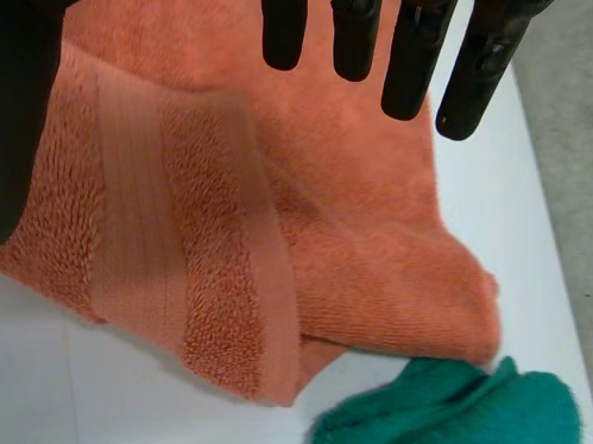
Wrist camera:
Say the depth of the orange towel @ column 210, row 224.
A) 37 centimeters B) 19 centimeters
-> B)
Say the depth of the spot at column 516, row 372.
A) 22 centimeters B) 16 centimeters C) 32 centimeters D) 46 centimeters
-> C)
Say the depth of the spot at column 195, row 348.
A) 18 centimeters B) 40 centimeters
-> A)
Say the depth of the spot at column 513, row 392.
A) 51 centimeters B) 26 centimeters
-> B)
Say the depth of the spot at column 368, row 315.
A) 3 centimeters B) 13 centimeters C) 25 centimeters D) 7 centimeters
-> C)
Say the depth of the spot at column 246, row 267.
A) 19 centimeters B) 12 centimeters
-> A)
